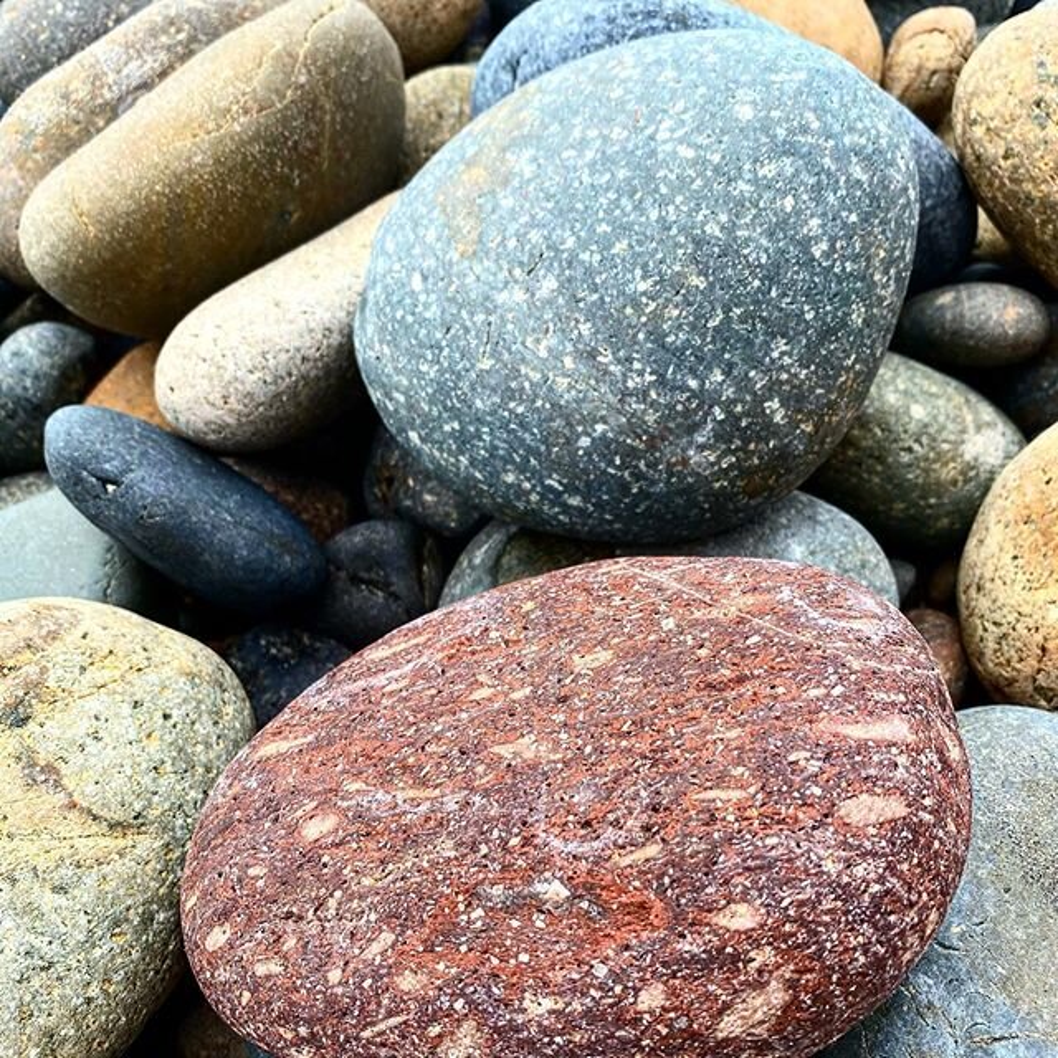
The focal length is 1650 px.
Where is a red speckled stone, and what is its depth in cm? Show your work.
Position in the image: (587, 824)
Edge pixels: (184, 910), (957, 751)
Size in the image = √((957 - 184)² + (910 - 751)²) = 789 px
Real size ≈ 13.7 cm
Distance from the camera = focal length × real size / size in the image = 1650 × 13.7 / 789 = 28.7 cm
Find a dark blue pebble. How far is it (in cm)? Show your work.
Position in the image: (181, 511)
Edge pixels: (48, 428), (313, 590)
Size in the image = √((313 - 48)² + (590 - 428)²) = 311 px
Real size ≈ 7.2 cm
Distance from the camera = focal length × real size / size in the image = 1650 × 7.2 / 311 = 38.2 cm
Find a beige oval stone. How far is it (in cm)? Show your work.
Position in the image: (271, 347)
Edge pixels: (189, 437), (394, 195)
Size in the image = √((394 - 189)² + (437 - 195)²) = 317 px
Real size ≈ 7.6 cm
Distance from the camera = focal length × real size / size in the image = 1650 × 7.6 / 317 = 39.6 cm
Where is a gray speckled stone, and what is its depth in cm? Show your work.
Position in the image: (643, 288)
Edge pixels: (400, 442), (896, 124)
Size in the image = √((896 - 400)² + (442 - 124)²) = 589 px
Real size ≈ 12.1 cm
Distance from the camera = focal length × real size / size in the image = 1650 × 12.1 / 589 = 33.9 cm
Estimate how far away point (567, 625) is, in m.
0.315
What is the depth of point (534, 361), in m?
0.338
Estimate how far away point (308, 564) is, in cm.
39.4
